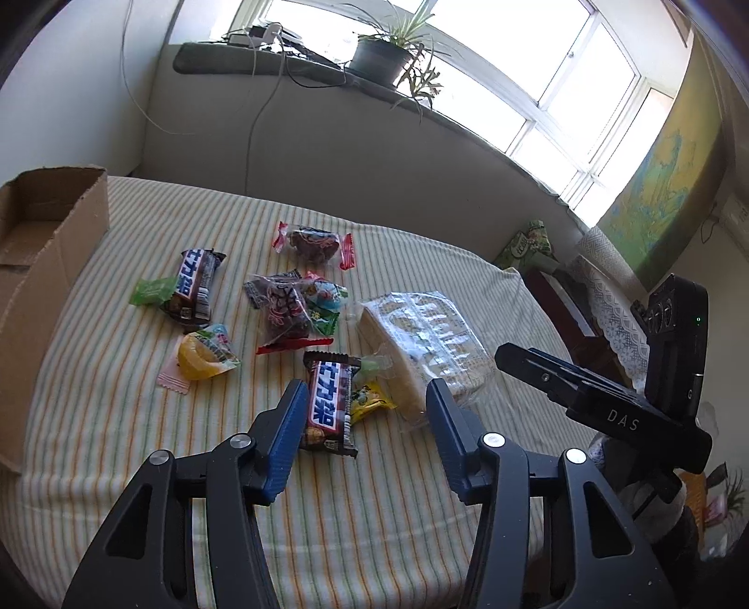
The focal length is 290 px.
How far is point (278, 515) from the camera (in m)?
0.124
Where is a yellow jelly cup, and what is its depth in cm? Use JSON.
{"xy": [205, 358], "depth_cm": 15.5}
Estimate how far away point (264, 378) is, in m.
0.183
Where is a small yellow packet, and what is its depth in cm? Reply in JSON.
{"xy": [371, 398], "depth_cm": 19.4}
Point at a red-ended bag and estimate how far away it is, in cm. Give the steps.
Pixel: (311, 241)
Edge pixels: (274, 239), (354, 253)
Span in pixels = √((354 − 274)² + (253 − 239)²) = 81 px
Physical span ≈ 8.0 cm
Distance = focal length × physical span ÷ span in pixels = 290 × 8.0 ÷ 81 = 28.6 cm
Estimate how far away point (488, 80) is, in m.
1.064
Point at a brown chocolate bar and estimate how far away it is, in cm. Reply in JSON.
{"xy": [328, 404], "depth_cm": 16.6}
